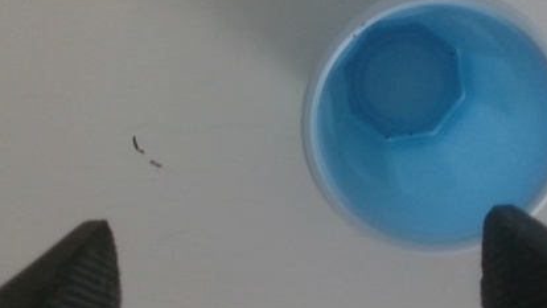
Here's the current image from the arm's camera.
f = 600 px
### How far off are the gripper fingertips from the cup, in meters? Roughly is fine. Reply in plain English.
0.12m, roughly.

